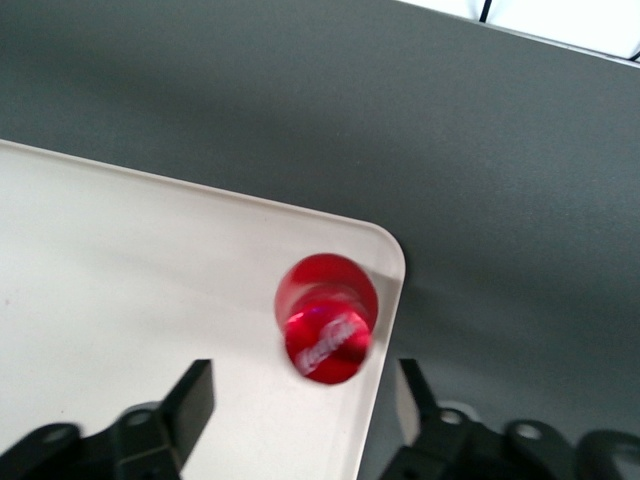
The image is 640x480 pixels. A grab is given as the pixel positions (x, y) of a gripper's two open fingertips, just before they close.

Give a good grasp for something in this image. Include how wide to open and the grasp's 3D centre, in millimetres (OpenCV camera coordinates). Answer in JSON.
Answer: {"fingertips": [[269, 308], [387, 314]], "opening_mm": 62, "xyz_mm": [2, 37, 202]}

